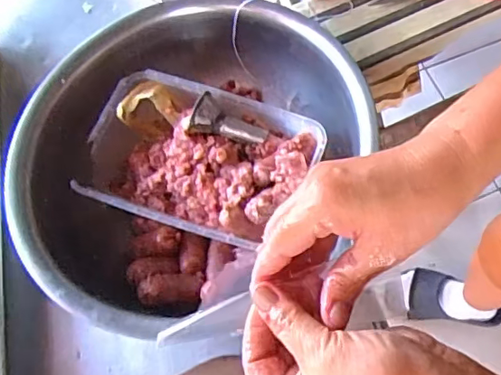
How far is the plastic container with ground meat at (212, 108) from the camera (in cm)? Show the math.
Endpoints: (120, 94), (322, 158)
True size ≈ 24.4 cm
Size in pixels = √((322 - 120)² + (158 - 94)²) = 212 px
Focal length ≈ 530 px
Distance from the camera = focal length · true size / size in pixels = 530 · 24.4 / 212 = 61.0 cm
